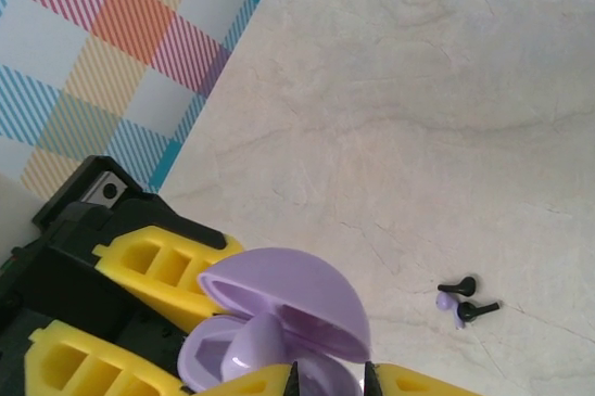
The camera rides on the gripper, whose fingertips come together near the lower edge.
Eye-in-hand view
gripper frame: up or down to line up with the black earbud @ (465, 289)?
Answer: down
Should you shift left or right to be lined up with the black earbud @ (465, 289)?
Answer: right
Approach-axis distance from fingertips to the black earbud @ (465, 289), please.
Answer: 8.5 inches
